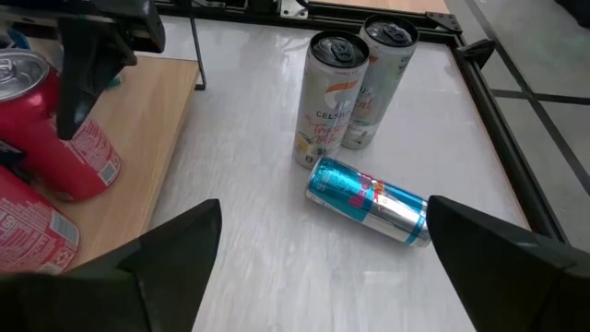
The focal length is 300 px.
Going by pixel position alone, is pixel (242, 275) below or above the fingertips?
below
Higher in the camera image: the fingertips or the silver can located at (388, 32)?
the silver can located at (388, 32)
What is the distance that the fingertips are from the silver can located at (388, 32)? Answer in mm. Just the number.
245
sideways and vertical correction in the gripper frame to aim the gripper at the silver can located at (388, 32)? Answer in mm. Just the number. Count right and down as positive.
[80, -75]
